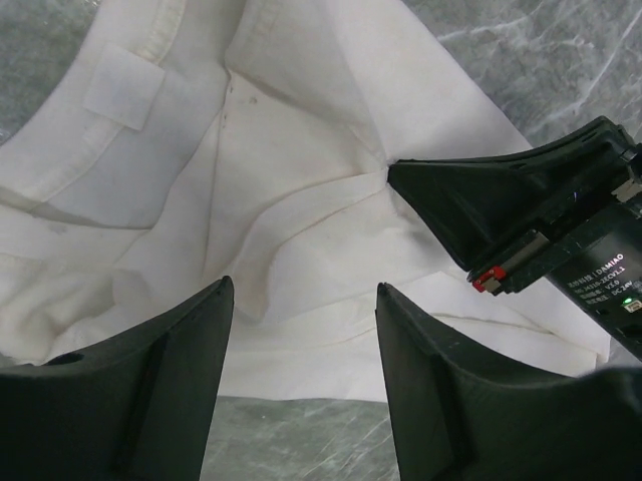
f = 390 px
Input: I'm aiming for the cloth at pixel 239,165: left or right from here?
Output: Left
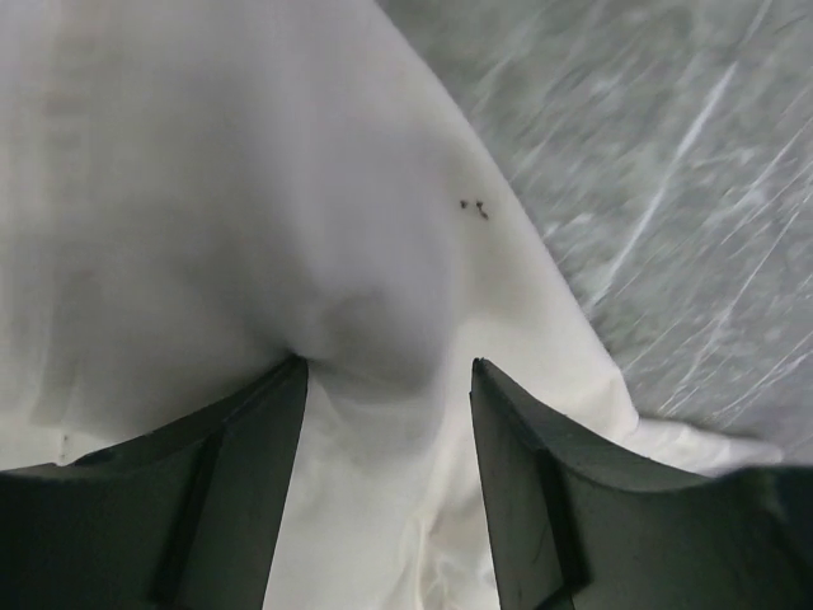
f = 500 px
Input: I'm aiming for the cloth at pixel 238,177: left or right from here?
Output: Left
